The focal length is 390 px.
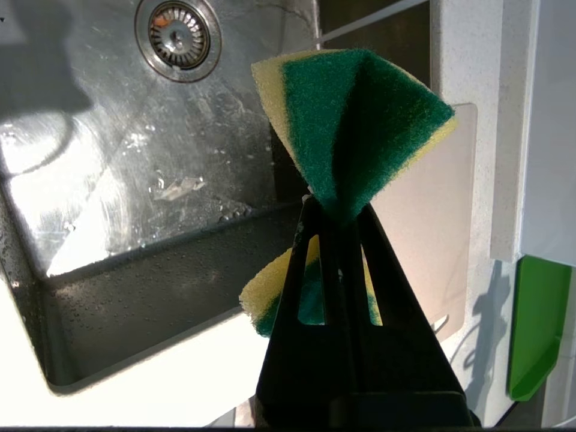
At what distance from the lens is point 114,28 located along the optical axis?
0.470 meters

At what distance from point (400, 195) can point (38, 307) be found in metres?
0.421

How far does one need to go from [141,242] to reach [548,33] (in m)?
0.631

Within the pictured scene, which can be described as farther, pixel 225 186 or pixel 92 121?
pixel 225 186

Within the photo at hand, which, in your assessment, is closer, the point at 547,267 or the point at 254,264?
the point at 254,264

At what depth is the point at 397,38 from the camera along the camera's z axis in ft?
1.773

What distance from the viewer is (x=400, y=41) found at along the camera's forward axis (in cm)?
53.8

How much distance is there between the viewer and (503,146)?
0.619m

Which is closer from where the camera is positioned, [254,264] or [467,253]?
[254,264]

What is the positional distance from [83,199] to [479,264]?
615 millimetres

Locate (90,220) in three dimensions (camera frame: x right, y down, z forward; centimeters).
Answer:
(-24.0, 0.6, 48.6)

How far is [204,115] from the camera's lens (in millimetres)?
556

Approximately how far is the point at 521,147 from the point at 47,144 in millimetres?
651

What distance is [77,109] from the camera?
1.511ft

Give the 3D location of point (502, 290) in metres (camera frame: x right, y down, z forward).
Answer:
(0.417, 0.144, 0.745)

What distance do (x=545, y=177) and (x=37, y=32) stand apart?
2.296ft

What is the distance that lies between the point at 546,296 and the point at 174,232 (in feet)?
2.783

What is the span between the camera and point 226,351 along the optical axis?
0.377 metres

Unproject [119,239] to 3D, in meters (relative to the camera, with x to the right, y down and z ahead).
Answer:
(-0.215, 0.030, 0.510)

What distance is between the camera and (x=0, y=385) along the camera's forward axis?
0.273 meters

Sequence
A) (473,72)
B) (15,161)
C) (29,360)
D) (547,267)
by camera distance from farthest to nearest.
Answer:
(547,267)
(473,72)
(15,161)
(29,360)

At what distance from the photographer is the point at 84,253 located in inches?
19.18

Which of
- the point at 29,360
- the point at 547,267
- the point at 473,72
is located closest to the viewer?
the point at 29,360
